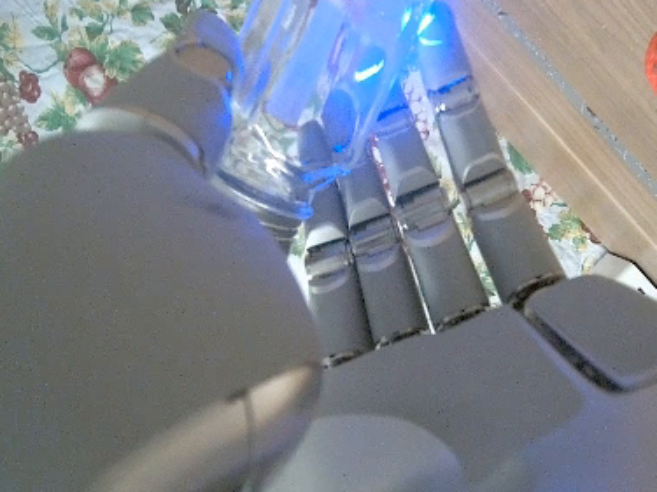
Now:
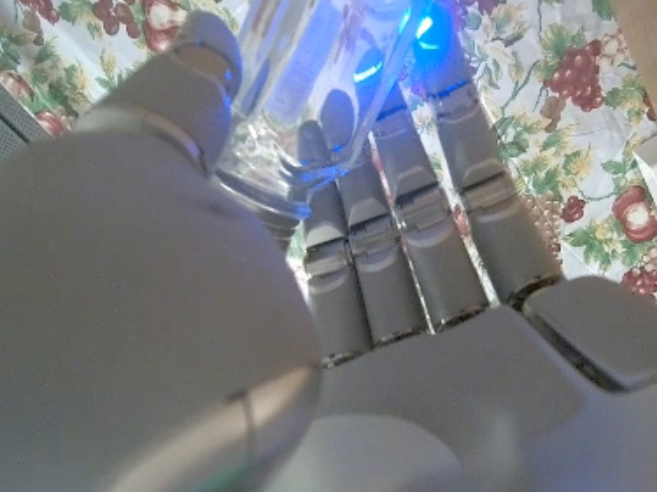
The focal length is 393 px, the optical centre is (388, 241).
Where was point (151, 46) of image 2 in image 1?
hidden
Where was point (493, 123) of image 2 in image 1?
hidden
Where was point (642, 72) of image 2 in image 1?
[572, 207]
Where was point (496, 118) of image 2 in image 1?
hidden
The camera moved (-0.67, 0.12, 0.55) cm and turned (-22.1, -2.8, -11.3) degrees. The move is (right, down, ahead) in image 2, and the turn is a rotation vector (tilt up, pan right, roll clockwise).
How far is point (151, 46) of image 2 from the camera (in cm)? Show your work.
In image 1: hidden, so can't triangulate
Depth by eye: about 61.3 cm
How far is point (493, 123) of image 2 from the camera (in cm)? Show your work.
In image 1: hidden, so can't triangulate
Depth by eye: about 59.7 cm
